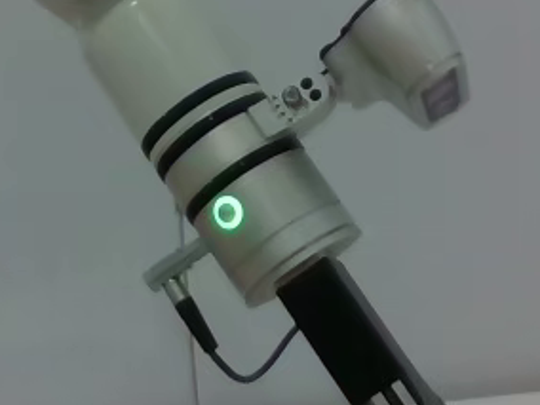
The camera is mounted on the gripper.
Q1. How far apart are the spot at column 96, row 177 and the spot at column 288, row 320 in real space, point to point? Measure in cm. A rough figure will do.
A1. ~18 cm

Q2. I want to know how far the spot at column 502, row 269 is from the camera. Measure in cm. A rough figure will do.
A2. ~87 cm

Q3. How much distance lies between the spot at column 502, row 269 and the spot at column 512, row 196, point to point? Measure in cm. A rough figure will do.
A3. ~5 cm

